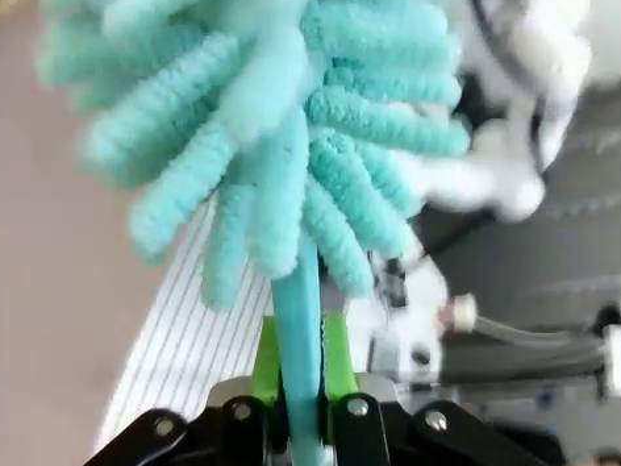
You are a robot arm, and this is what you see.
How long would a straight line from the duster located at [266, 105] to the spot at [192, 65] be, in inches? approximately 0.6 in
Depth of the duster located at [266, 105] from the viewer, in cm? approximately 8.0 cm
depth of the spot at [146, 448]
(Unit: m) approximately 0.090 m
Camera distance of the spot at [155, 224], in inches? approximately 3.2 in
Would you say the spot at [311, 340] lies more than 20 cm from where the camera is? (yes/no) no
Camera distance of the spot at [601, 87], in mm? approximately 3301 mm
